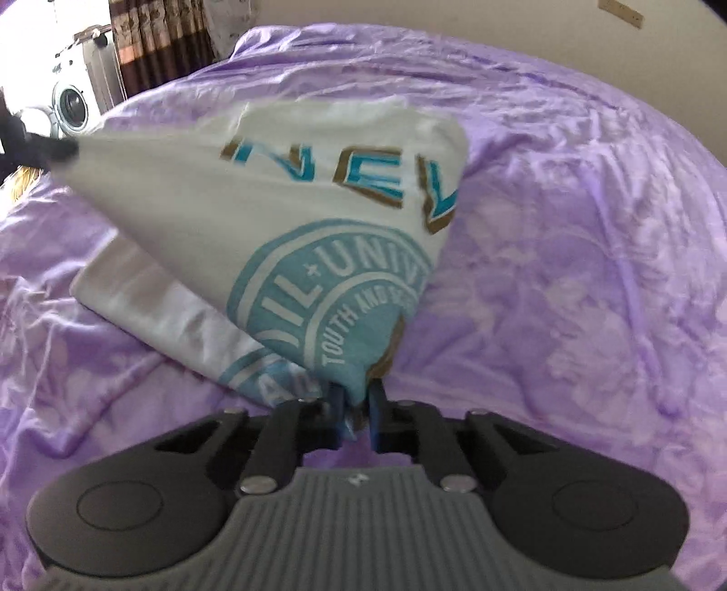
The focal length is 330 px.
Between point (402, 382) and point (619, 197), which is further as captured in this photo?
point (619, 197)

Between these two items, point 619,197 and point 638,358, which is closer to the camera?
point 638,358

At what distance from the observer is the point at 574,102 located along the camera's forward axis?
1.774 ft

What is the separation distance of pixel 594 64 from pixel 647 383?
1.762m

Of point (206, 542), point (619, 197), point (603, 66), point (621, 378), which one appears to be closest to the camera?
point (206, 542)

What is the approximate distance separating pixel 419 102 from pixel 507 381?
1.311 ft

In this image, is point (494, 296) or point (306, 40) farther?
point (306, 40)

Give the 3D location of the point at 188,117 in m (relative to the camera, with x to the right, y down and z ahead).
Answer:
(-0.237, -0.263, 0.380)

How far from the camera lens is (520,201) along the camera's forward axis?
29.5 cm

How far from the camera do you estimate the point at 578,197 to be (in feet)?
0.988

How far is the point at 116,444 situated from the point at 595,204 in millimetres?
466

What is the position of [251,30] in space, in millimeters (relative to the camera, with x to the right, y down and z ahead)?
(-269, -693, 618)

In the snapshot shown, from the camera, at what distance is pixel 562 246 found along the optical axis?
26.5 cm

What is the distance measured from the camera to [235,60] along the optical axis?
0.513 metres

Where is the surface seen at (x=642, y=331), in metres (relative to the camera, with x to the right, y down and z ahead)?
(0.242, 0.022, 0.216)

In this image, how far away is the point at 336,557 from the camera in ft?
0.128

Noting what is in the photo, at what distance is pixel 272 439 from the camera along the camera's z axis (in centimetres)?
7.2

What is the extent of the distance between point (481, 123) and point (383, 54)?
1.041 ft

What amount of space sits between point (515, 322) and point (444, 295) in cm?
5.5

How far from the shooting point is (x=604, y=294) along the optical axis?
9.40 inches

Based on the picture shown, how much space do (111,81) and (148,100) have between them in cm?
167.8

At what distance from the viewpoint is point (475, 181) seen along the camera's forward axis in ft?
1.031

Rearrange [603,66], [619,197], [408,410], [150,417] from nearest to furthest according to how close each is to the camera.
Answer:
1. [408,410]
2. [150,417]
3. [619,197]
4. [603,66]
